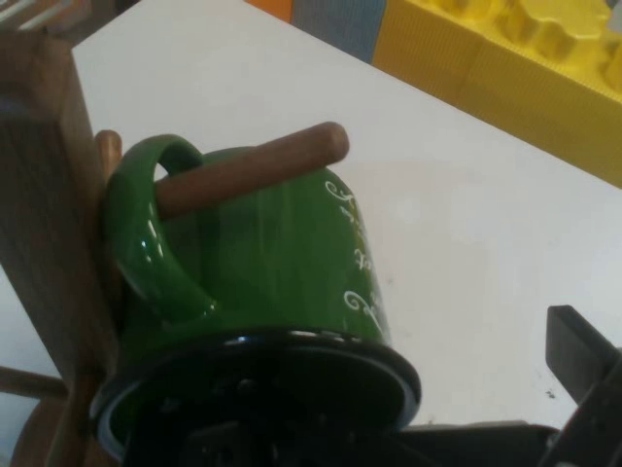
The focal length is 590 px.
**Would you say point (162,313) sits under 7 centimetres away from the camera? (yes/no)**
no

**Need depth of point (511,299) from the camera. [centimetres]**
approximately 47.1 centimetres

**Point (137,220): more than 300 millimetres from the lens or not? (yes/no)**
no

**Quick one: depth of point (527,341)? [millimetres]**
approximately 451 millimetres

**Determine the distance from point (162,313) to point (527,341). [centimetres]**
approximately 37.5 centimetres

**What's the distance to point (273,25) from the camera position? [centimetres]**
approximately 62.7 centimetres

